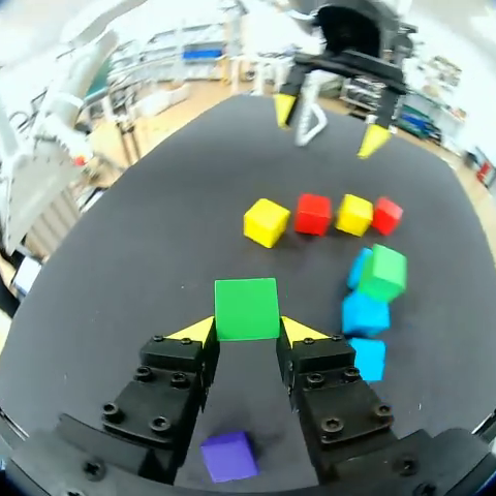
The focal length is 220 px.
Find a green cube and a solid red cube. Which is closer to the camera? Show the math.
Green cube: at (245, 302), depth: about 9.5 cm
Solid red cube: at (314, 209), depth: about 21.1 cm
Comparison: 9.5 < 21.1
Closer: green cube
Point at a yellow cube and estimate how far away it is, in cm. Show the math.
Position in the image: (266, 219)
Edge pixels: (255, 241), (274, 202)
Span in the image = sqrt((274 - 255)^2 + (241 - 202)^2) = 43 px
Physical span: about 4.2 cm
Depth = focal length * physical span / span in the image = 220 * 4.2 / 43 = 21.5 cm
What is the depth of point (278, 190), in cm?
26.7
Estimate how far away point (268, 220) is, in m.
0.196
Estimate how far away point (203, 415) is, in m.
0.118
